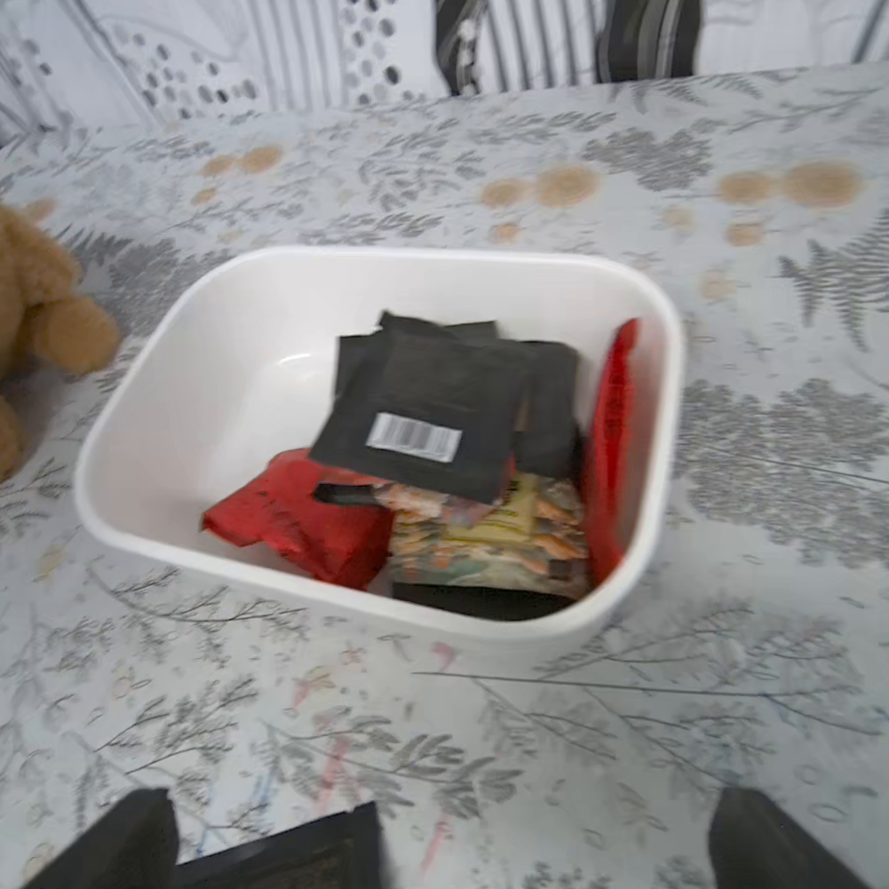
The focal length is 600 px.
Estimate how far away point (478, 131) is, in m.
0.445
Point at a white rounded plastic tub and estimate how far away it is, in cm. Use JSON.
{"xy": [224, 397], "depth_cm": 33.2}
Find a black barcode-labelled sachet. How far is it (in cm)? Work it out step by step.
Position in the image: (413, 438)
Edge pixels: (372, 428), (456, 448)
Apparent size = sqrt((456 - 372)^2 + (448 - 428)^2) = 86 px
Physical size: about 3.6 cm
Distance from the camera = focal length * physical size / apparent size = 600 * 3.6 / 86 = 25.1 cm
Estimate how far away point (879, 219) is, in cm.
32.1
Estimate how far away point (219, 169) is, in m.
0.501
